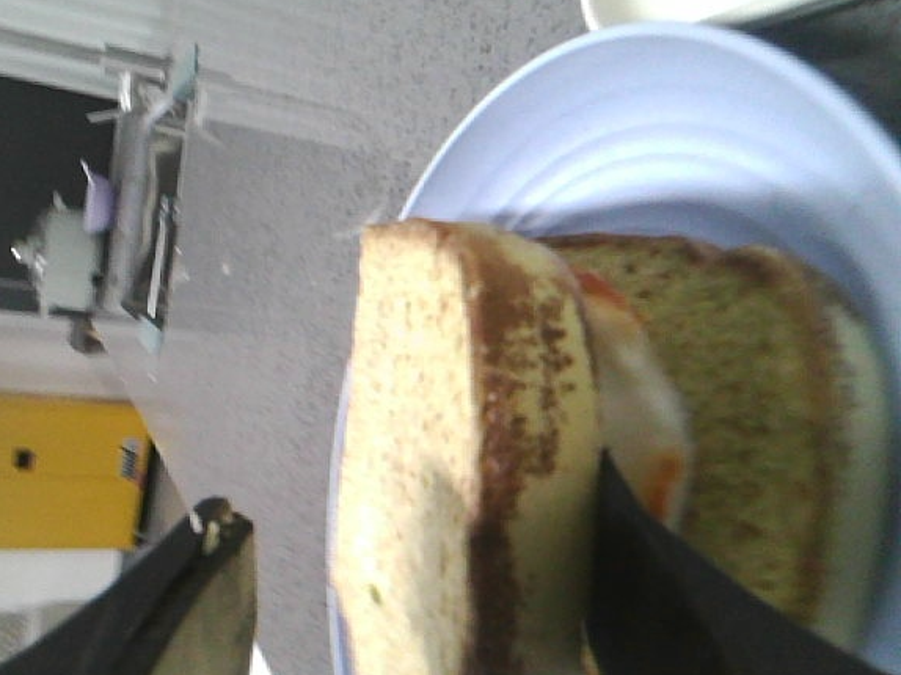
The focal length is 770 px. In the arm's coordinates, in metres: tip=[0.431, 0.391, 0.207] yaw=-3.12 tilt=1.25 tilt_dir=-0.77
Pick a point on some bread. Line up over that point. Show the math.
Bread: at (760, 344)
Going straight down, the gripper lands at: (430, 550)
Offset right in the image ≈ 0.021 m
Offset up in the image ≈ 0.034 m
Image right, in the arm's axes = (cos(yaw), sin(yaw)) = (cos(-3.12), sin(-3.12)) = (-1.000, -0.022)
Image up, in the arm's axes = (-sin(yaw), cos(yaw)) = (0.022, -1.000)
Move = offset right × image right + offset up × image up = 0.021 × (-1.000, -0.022) + 0.034 × (0.022, -1.000) = (-0.020, -0.034) m
Goal = tip + move = (0.431, 0.391) + (-0.020, -0.034) = (0.411, 0.357) m
Length of the move = √((-0.020)² + (-0.034)²) = 0.039 m
Lined up before moving (within 0.02 m)? 0.039 ≥ 0.02, so no
